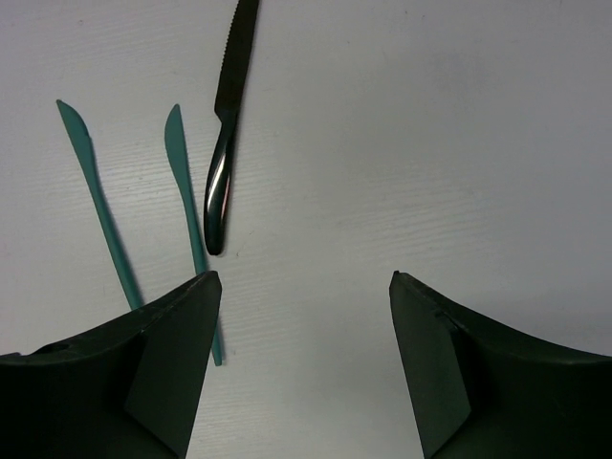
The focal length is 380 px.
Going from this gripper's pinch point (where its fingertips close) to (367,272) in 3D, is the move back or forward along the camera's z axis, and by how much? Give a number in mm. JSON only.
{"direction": "forward", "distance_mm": 110}

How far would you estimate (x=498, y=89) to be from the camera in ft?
0.847

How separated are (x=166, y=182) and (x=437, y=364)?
23.0 cm

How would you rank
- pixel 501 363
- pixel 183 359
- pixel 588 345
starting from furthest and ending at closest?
pixel 588 345 > pixel 183 359 > pixel 501 363

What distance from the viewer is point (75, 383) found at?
0.058m

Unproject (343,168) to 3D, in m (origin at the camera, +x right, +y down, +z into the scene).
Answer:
(0.029, -0.041, 0.263)

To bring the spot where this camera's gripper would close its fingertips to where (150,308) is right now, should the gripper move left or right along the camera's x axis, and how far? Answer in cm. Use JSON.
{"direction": "left", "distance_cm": 4.2}

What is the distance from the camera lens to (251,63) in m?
0.270

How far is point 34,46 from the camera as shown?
0.918 feet

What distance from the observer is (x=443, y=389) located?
8.9 centimetres

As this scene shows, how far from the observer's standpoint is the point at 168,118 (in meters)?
0.272

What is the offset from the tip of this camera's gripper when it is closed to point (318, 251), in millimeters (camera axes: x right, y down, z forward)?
(11, -5, 113)

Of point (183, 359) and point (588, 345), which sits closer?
point (183, 359)

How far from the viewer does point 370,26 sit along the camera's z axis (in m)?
0.265

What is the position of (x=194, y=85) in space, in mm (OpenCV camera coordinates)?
(-78, -103, 272)

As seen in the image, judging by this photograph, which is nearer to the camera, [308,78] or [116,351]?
[116,351]

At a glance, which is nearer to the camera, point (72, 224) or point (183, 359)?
point (183, 359)

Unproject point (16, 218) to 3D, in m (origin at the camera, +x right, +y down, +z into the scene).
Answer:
(-0.212, -0.007, 0.276)

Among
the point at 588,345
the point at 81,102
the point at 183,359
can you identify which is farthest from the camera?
the point at 81,102

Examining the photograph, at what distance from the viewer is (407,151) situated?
0.260 m

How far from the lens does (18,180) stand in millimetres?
277

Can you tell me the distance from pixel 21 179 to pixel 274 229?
0.194 m

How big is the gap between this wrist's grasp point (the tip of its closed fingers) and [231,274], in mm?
126

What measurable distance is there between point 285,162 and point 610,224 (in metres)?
0.224

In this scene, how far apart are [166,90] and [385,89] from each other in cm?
15.7

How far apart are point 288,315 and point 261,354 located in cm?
3.3

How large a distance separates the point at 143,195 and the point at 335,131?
0.144m
